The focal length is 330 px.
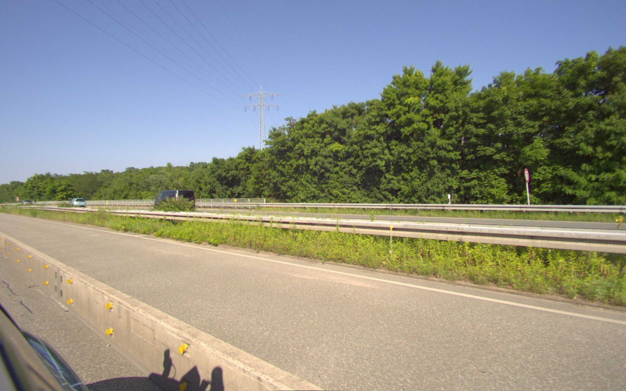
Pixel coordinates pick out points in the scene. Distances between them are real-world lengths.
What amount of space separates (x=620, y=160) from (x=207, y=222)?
2100 centimetres

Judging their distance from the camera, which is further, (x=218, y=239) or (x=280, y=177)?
(x=280, y=177)

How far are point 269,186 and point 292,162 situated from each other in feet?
28.9

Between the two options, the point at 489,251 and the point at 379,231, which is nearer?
the point at 489,251

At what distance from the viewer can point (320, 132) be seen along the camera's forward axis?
29476 millimetres

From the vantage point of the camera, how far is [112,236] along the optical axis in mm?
13792

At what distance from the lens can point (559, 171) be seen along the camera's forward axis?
19086 millimetres

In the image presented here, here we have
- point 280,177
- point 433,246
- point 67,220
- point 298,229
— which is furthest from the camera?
point 280,177

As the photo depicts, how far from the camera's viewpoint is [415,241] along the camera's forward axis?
7.35m

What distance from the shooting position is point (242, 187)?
41628mm

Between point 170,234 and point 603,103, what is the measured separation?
2405cm

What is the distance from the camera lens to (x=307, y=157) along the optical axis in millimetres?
31688

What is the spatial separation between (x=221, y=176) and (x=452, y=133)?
88.6ft

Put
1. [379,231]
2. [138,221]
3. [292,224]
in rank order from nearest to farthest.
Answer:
[379,231] < [292,224] < [138,221]

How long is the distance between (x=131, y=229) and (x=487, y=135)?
22772mm

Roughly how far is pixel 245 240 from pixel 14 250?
5.23 m

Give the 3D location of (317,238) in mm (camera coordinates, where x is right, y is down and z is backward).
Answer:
(253, 1148, -8762)

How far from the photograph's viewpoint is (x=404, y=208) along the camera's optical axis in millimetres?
21909

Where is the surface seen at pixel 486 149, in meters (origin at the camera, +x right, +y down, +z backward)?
(11.61, -2.82, -21.18)

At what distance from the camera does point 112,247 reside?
406 inches

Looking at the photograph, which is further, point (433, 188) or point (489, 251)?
point (433, 188)

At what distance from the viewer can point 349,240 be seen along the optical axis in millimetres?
7659

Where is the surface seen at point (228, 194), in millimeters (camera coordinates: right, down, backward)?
(-10098, -45, -41036)
